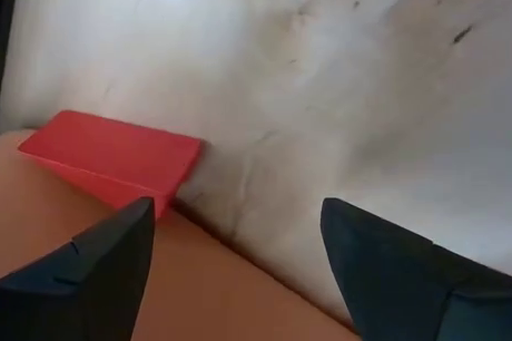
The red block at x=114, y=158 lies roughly 52 mm from the fingertips.
